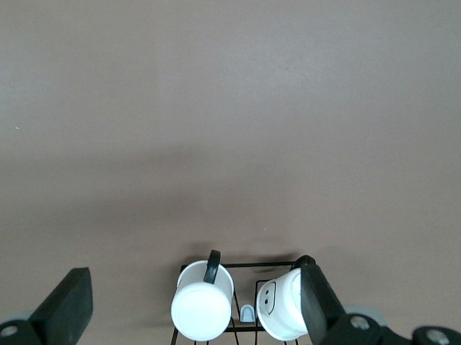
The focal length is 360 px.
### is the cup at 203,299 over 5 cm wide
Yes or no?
Yes.

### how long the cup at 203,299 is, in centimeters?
Estimated 12.1 cm.

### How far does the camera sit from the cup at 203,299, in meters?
About 0.502 m.

